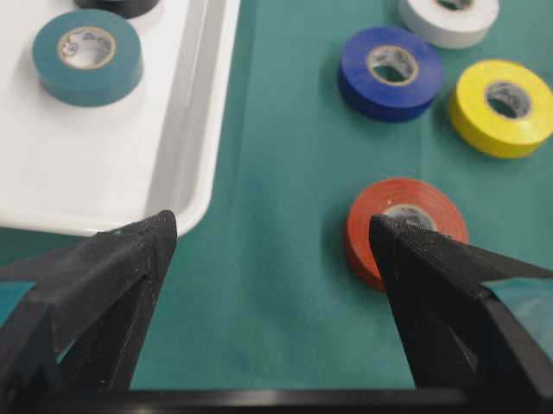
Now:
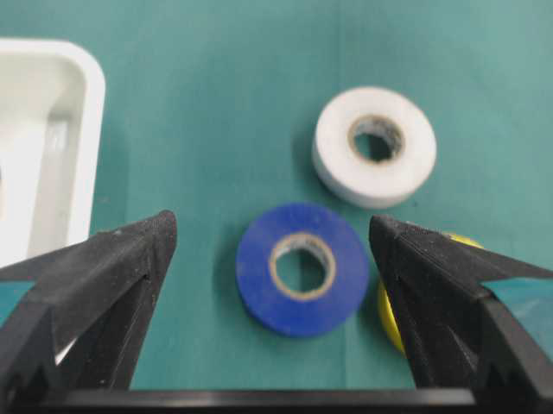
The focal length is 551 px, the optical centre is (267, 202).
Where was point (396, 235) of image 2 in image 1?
on the gripper
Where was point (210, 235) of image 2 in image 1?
[318, 48]
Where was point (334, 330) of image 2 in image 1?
[412, 121]
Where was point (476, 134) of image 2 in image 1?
[529, 13]
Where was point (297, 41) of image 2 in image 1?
out of view
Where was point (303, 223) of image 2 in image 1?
[394, 39]
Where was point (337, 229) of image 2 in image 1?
[420, 46]
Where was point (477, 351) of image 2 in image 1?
on the gripper
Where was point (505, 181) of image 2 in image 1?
[551, 45]
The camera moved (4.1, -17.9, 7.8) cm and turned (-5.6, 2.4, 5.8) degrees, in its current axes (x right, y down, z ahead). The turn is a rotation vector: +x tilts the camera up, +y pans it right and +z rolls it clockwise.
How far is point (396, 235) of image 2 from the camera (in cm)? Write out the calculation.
Same point in image 1: it moves with the camera, so can't triangulate
Estimated depth ≈ 14.2 cm
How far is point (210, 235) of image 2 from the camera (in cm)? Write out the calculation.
Same point in image 1: (318, 48)
Lens distortion: small
Corrected for the turn = (318, 48) rotated by (5.6, -2.4, -5.8) degrees = (277, -15)
Parallax in y = -15 - 235 = -250 px
Pixels from centre = -15 - 202 = -217 px
Depth = (focal length · move down - pixels from centre · move ahead) / parallax = (551 · (-17.9) - (-217) · 7.8) / (-250) = (-9862.9 - (-1692.6)) / (-250) = -8170.3 / (-250) = 32.7 cm
